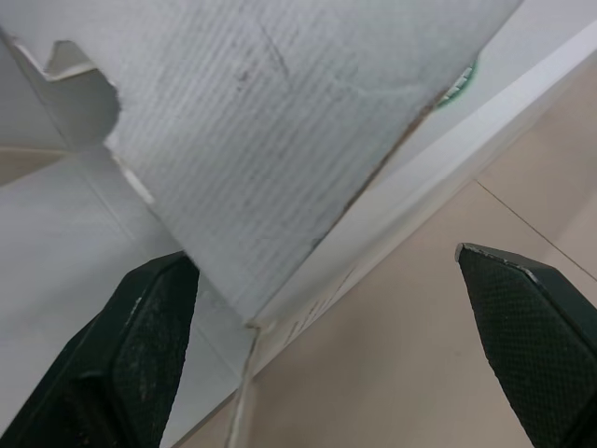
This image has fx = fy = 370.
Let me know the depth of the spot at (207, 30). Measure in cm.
6.5 cm
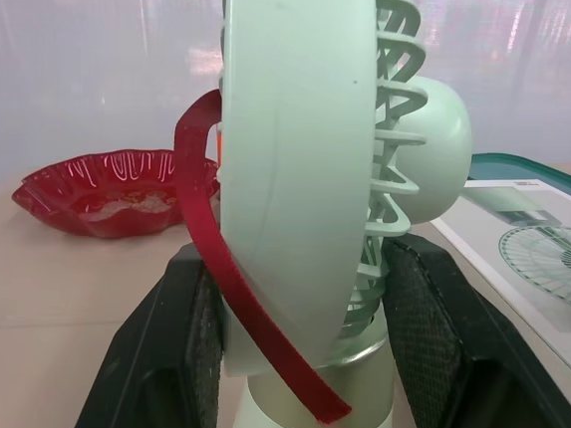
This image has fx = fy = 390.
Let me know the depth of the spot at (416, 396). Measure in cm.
7.4 cm
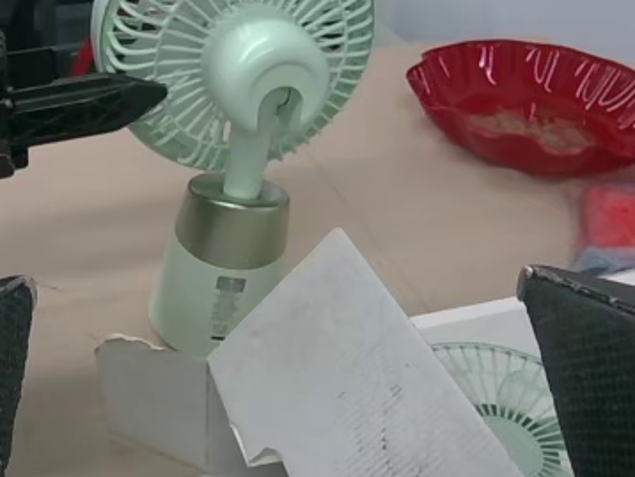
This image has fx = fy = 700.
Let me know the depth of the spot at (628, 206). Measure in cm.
52.3 cm
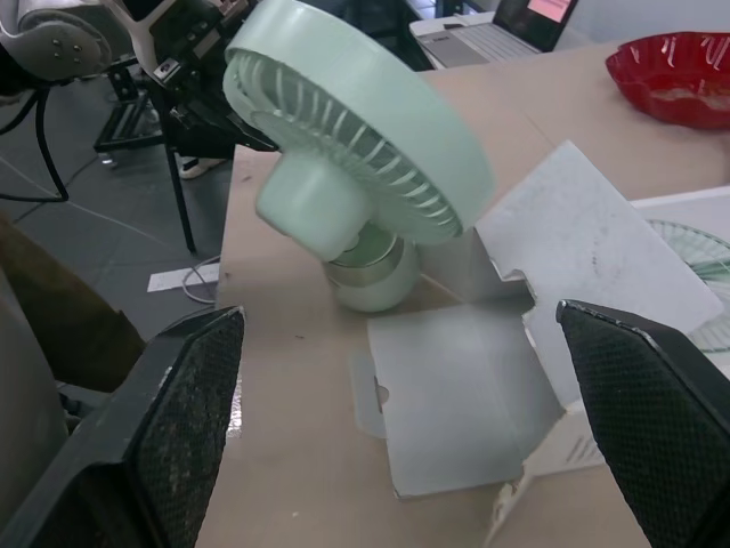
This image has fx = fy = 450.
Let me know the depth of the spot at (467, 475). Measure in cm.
27.1 cm
